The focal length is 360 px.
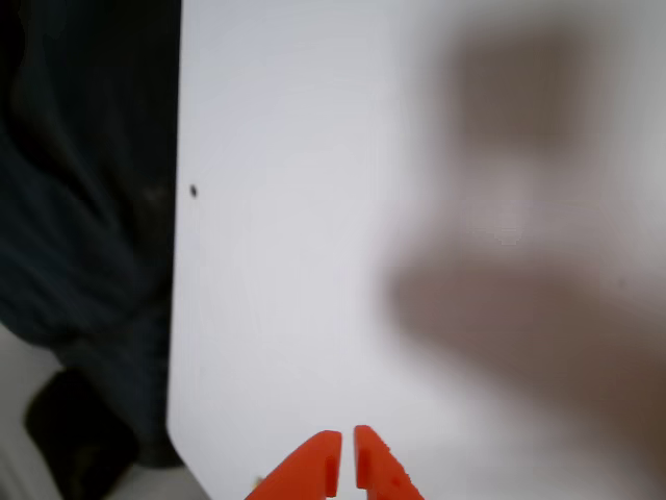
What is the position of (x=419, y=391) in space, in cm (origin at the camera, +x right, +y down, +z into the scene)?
(4.1, 6.2, 16.6)

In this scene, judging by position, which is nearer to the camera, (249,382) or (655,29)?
(655,29)

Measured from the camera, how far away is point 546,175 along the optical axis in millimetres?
110

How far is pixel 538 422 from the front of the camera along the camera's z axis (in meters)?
0.13

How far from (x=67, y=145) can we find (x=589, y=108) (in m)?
0.33

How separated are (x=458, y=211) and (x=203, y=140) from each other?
5.57 inches

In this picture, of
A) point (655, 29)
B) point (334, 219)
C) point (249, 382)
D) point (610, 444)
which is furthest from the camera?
point (249, 382)

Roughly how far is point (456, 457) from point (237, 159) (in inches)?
6.97

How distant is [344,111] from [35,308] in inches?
17.94

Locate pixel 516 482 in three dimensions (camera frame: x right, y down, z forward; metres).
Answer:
(0.076, 0.093, 0.147)

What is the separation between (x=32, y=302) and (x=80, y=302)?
0.06 m

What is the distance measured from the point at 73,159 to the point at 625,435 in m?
0.36

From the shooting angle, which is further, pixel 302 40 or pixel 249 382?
pixel 249 382

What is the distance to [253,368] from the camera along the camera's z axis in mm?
237

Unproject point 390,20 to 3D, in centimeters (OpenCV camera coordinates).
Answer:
(2.1, -8.1, 12.5)

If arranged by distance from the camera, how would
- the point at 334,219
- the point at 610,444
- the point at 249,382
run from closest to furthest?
the point at 610,444
the point at 334,219
the point at 249,382

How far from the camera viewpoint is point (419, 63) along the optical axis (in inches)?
4.87

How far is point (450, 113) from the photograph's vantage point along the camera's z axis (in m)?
0.12

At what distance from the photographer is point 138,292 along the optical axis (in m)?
0.38

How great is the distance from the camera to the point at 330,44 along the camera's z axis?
0.14 m

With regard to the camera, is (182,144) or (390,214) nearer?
(390,214)

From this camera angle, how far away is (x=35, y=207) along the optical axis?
0.31 metres

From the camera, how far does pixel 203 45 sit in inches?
6.99
